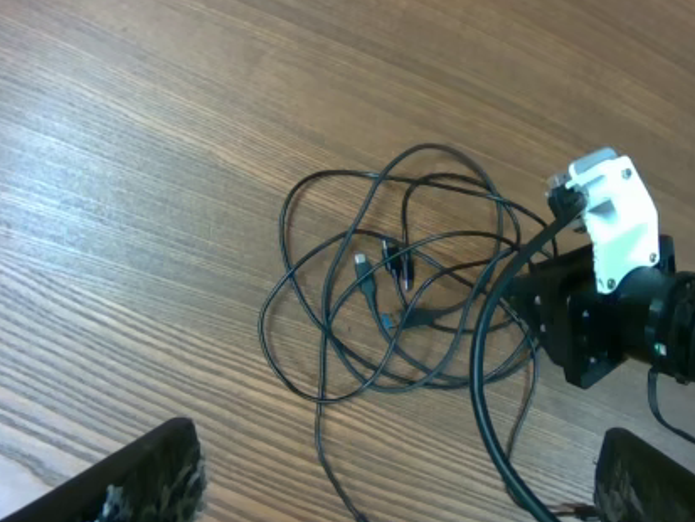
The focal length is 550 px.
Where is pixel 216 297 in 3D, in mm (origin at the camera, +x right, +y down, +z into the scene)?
(-94, 26, 407)

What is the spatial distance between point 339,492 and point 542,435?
0.555 feet

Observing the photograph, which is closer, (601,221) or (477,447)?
(601,221)

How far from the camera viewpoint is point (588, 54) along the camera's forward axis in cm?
49.2

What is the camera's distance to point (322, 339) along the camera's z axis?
1.357 ft

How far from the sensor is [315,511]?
0.40 meters

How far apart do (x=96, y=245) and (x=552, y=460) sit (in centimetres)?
38.3

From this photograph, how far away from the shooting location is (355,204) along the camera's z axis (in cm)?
43.5

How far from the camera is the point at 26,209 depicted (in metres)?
0.40

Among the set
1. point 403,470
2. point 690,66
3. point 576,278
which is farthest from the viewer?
point 690,66

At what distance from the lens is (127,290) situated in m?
0.40

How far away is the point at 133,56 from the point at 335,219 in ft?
0.63

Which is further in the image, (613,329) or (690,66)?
(690,66)

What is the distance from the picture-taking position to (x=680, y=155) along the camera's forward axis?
1.618ft

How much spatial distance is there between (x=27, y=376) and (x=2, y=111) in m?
0.18

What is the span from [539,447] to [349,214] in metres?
0.24

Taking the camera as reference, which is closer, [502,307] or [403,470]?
[403,470]

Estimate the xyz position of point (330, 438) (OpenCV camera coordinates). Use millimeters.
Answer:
(-11, 130, 405)

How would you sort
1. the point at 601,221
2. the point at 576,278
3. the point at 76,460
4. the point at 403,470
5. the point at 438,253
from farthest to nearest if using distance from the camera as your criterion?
the point at 438,253 > the point at 403,470 > the point at 76,460 > the point at 576,278 > the point at 601,221

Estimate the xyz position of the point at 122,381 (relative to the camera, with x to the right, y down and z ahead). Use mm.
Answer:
(-152, 82, 390)

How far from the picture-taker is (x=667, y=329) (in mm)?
262

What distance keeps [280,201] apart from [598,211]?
0.23 meters

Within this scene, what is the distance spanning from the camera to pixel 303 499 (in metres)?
0.40
